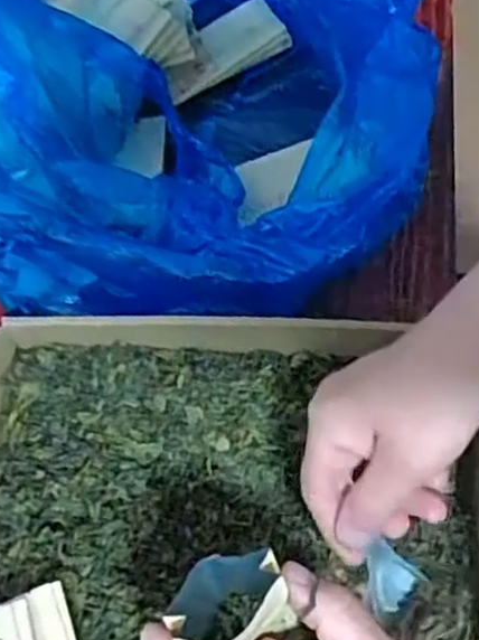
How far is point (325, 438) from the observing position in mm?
347

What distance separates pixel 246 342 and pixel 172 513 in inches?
4.00

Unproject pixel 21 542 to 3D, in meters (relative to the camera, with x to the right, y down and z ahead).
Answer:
(-0.107, 0.113, 0.400)

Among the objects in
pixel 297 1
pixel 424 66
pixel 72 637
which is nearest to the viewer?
pixel 72 637

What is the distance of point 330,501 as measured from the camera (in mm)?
360

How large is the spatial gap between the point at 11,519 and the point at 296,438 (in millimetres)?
152

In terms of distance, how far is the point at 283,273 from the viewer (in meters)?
0.419

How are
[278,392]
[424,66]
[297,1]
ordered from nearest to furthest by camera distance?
1. [278,392]
2. [424,66]
3. [297,1]

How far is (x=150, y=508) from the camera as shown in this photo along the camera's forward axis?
0.419 metres

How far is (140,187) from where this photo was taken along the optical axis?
488 mm

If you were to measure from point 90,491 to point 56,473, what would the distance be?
21 millimetres

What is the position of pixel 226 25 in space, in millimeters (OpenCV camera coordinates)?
(-6, -223, 608)

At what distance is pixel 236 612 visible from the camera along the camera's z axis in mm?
318

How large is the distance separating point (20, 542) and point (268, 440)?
0.135m

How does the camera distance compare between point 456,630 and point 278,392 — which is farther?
point 278,392

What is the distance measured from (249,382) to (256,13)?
31.7 centimetres

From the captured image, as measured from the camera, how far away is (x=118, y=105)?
0.558m

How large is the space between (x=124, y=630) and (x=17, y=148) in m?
0.297

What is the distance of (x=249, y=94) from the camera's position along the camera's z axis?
594mm

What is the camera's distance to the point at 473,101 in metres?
1.399

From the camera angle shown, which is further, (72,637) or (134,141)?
(134,141)

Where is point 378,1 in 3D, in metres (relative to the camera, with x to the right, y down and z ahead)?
(0.097, -0.216, 0.527)
